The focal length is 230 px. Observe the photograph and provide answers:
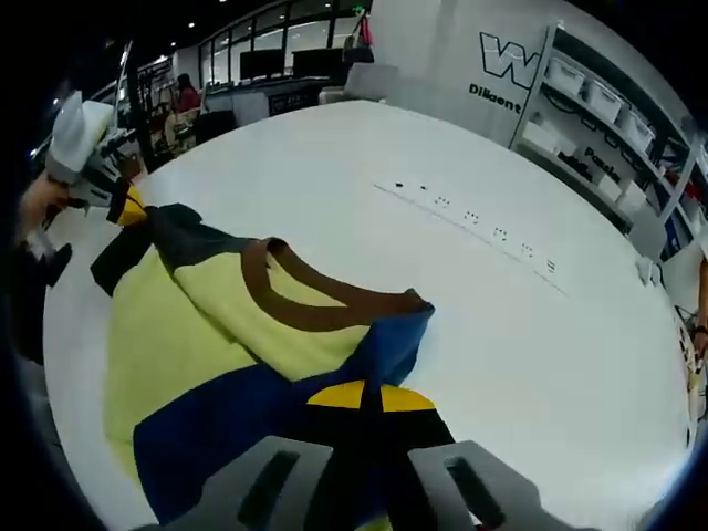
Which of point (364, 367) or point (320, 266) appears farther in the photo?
point (320, 266)

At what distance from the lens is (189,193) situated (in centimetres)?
24.9

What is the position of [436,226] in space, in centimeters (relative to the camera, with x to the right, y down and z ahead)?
(7.6, -5.6, 24.5)

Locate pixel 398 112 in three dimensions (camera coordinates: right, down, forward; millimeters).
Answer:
(103, -551, 632)

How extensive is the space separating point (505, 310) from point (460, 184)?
22.4 cm

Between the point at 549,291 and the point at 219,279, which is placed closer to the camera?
the point at 219,279

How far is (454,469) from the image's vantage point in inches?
1.95

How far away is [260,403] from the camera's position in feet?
0.343

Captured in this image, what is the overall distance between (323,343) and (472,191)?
1.020ft

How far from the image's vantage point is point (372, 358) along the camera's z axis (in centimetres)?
11.3

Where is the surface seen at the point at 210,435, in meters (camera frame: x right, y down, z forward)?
(-0.087, 0.087, 0.085)

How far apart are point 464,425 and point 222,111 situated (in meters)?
2.630

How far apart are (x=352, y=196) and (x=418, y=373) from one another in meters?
0.204

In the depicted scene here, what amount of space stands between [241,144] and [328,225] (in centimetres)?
33.2

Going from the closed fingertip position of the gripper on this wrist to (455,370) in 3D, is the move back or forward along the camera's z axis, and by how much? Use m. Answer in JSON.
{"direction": "forward", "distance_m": 0.021}

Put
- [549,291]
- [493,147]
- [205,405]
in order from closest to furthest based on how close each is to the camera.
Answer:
[205,405] → [549,291] → [493,147]

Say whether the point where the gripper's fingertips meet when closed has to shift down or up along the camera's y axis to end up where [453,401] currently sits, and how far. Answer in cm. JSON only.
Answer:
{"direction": "down", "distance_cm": 2.8}

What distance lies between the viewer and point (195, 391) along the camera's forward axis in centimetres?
10.0

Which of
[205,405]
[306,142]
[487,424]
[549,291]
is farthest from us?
[306,142]

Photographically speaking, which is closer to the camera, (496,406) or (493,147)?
(496,406)

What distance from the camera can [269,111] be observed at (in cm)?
142.4

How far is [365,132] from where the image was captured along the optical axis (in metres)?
0.430

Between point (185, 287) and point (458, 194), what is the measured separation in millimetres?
339

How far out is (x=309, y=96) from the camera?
5.265 ft

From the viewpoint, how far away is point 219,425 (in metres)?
0.091

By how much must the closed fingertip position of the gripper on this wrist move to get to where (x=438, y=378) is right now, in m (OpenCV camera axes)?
(0.037, 0.014, 0.016)

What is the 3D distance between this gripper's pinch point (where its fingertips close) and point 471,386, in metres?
0.068
